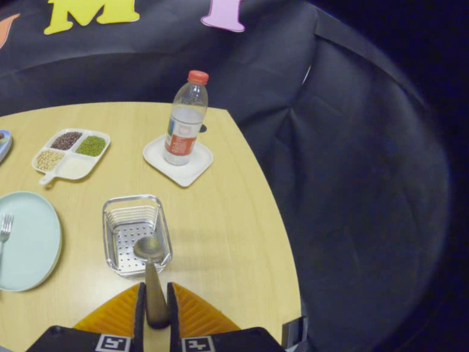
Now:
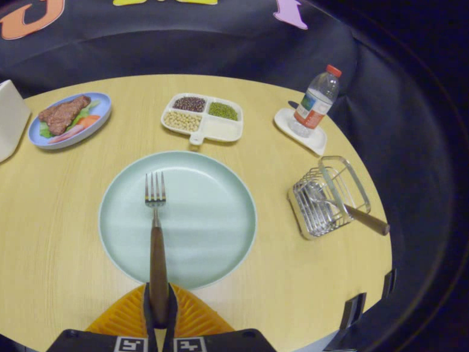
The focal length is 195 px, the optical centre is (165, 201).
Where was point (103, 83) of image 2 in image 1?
[22, 115]
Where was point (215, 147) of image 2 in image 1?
[67, 184]
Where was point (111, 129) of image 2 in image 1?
[6, 165]
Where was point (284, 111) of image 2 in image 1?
[163, 138]
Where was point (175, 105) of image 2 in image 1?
[53, 143]
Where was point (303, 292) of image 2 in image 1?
hidden
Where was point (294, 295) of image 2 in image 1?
hidden
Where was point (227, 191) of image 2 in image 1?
[50, 227]
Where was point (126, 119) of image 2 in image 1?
[17, 156]
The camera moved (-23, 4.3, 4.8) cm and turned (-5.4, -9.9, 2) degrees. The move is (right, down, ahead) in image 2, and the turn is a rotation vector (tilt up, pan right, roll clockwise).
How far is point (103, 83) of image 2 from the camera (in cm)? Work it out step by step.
In image 1: (22, 115)
Lens distortion: too large to triangulate
Estimated depth ≈ 47.0 cm
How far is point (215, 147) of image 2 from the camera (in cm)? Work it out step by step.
In image 1: (67, 184)
Lens distortion: too large to triangulate
Estimated depth ≈ 32.6 cm
